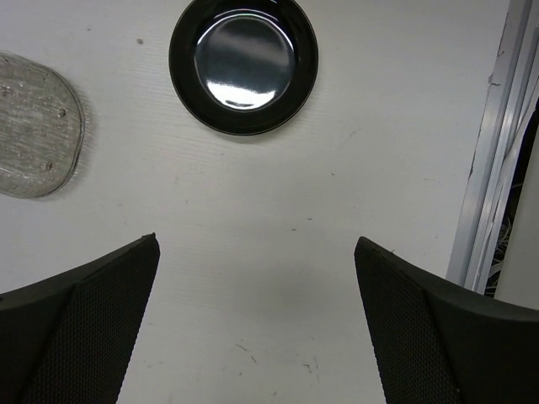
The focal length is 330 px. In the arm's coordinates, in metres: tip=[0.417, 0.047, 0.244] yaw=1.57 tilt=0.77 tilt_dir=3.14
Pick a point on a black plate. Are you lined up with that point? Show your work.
Black plate: at (245, 63)
Where the gripper would land if it went straight down: (264, 197)
Gap right in the picture ≈ -0.020 m
Gap up in the picture ≈ 0.142 m
Picture right, in the arm's axes = (cos(yaw), sin(yaw)) = (cos(1.57), sin(1.57)) = (0.001, 1.000)
Picture up, in the arm's axes = (-sin(yaw), cos(yaw)) = (-1.000, 0.001)
Move = gap right × picture right + gap up × picture up = -0.020 × (0.001, 1.000) + 0.142 × (-1.000, 0.001) = (-0.142, -0.020) m
Target = tip + move = (0.417, 0.047) + (-0.142, -0.020) = (0.275, 0.027) m
Distance to move = √((-0.142)² + (-0.020)²) = 0.143 m
Lined up (within 0.02 m)? 0.143 ≥ 0.02, so no
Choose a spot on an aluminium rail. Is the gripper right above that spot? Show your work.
Aluminium rail: at (493, 151)
Where the gripper would land if it went straight down: (264, 197)
Gap right in the picture ≈ 0.267 m
Gap up in the picture ≈ 0.055 m
Picture right, in the arm's axes = (cos(yaw), sin(yaw)) = (cos(1.57), sin(1.57)) = (0.001, 1.000)
Picture up, in the arm's axes = (-sin(yaw), cos(yaw)) = (-1.000, 0.001)
Move = gap right × picture right + gap up × picture up = 0.267 × (0.001, 1.000) + 0.055 × (-1.000, 0.001) = (-0.055, 0.267) m
Target = tip + move = (0.417, 0.047) + (-0.055, 0.267) = (0.362, 0.314) m
Distance to move = √((-0.055)² + 0.267²) = 0.273 m
Lined up (within 0.02 m)? 0.273 ≥ 0.02, so no
